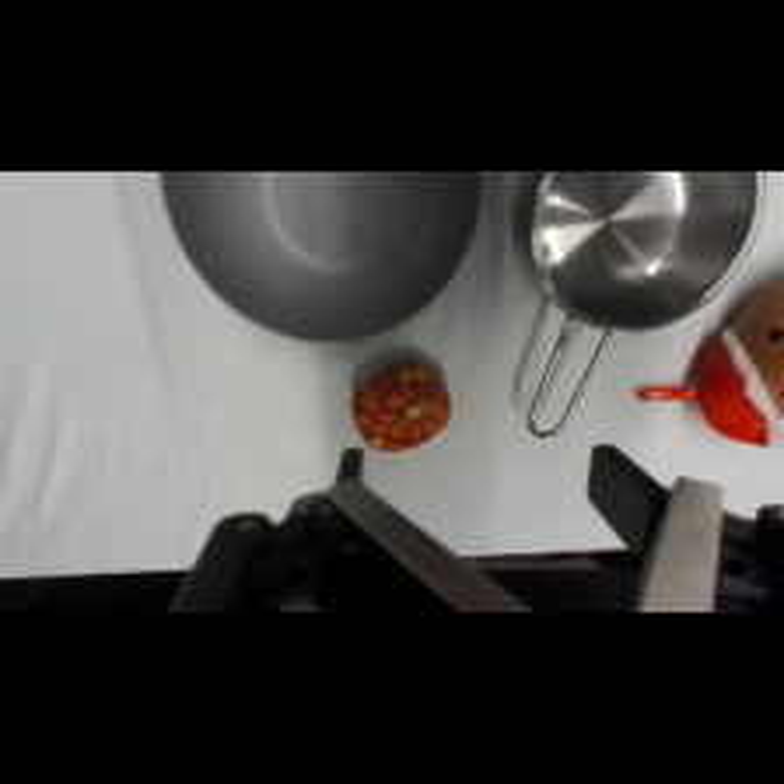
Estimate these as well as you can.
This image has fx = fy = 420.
### Can you tell whether the red ball near <400, 404> is broader than 4.2 centimeters? Return JSON.
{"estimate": true}

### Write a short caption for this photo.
Robot gripper above cookware and small soft objects

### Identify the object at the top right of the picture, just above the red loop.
It is a shiny metal pan with a looped wire handle.

### How far is the handle near <565, 372> from me, looking through this camera in cm? Return JSON.
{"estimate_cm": 33.3}

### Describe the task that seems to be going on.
The open gripper seems to be reaching over a table to pick up or move one of the objects on it.

